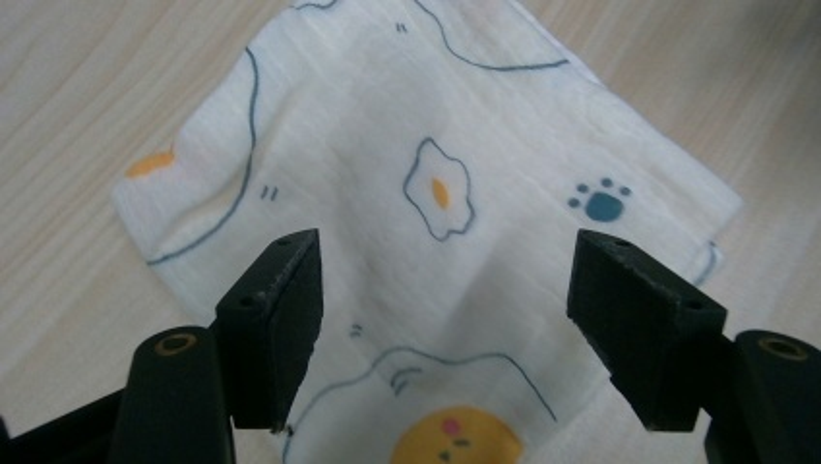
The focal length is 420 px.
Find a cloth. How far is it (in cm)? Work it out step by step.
Location: (405, 126)
Endpoints: (225, 80), (590, 398)
Span in the image = sqrt((590 - 225)**2 + (398 - 80)**2) = 484 px
True span ~ 15.7 cm
Depth = focal length * true span / span in the image = 420 * 15.7 / 484 = 13.6 cm
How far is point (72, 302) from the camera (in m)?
0.13
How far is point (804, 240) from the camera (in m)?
0.14
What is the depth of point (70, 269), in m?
0.14
